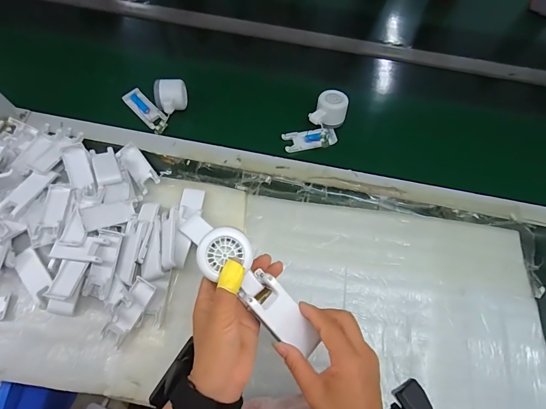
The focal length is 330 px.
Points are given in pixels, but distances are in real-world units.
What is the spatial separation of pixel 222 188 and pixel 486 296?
486 millimetres

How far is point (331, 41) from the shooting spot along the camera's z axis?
0.774m

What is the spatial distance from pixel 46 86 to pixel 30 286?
1392mm

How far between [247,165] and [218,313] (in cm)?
36.7

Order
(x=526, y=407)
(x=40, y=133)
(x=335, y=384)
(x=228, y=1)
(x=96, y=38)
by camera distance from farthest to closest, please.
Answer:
1. (x=96, y=38)
2. (x=228, y=1)
3. (x=40, y=133)
4. (x=526, y=407)
5. (x=335, y=384)

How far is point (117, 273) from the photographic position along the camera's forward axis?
0.519 metres

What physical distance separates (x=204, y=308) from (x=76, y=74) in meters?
1.636

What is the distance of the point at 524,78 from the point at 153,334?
91.9cm

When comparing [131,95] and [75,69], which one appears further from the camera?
[75,69]

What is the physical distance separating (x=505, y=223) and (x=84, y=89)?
69.49 inches

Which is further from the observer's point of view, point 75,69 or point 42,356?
point 75,69

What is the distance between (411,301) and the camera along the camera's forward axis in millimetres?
542

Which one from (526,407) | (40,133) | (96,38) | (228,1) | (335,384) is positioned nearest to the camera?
(335,384)

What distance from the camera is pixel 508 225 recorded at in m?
0.601

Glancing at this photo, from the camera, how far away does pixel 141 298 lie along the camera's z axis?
504 mm

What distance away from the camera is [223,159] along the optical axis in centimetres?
64.3

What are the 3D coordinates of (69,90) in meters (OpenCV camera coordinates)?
(-0.969, -0.543, 1.584)

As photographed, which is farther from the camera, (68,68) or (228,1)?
(68,68)

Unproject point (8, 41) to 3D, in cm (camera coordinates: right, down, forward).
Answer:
(-108.7, -67.0, 136.8)

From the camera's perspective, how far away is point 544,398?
49.6 cm

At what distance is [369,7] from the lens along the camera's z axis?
0.892m

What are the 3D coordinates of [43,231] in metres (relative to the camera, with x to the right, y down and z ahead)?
(-0.372, 0.044, 0.539)

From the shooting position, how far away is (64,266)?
0.520 metres
